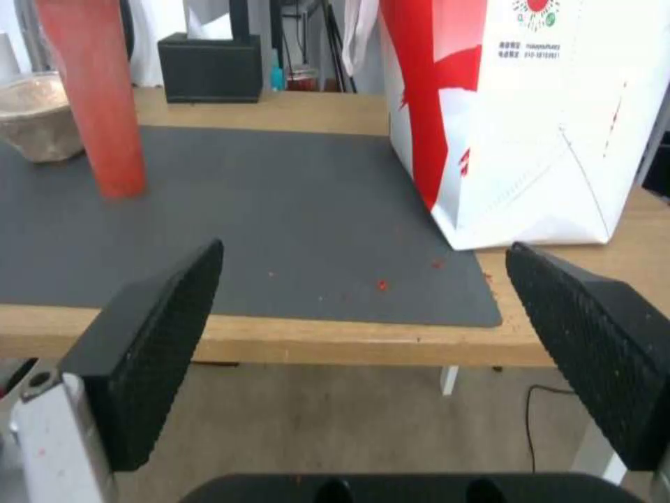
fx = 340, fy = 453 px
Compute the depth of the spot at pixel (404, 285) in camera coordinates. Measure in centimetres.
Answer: ~34 cm
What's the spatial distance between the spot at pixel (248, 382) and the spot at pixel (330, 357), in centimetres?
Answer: ~109 cm
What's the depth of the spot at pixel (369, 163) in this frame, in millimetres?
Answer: ~564 mm
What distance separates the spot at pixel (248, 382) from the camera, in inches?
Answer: ~51 in
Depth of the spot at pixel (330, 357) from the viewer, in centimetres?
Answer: ~29 cm
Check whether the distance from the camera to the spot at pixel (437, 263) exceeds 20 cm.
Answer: Yes
